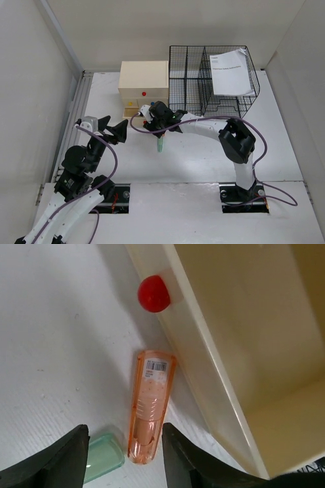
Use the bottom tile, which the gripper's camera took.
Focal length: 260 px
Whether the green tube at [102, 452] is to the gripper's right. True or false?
false
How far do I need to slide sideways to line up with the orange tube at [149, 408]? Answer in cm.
1.6 centimeters right
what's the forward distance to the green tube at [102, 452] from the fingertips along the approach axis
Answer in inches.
0.2 inches
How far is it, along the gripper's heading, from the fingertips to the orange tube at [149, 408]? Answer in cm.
3.0 centimeters
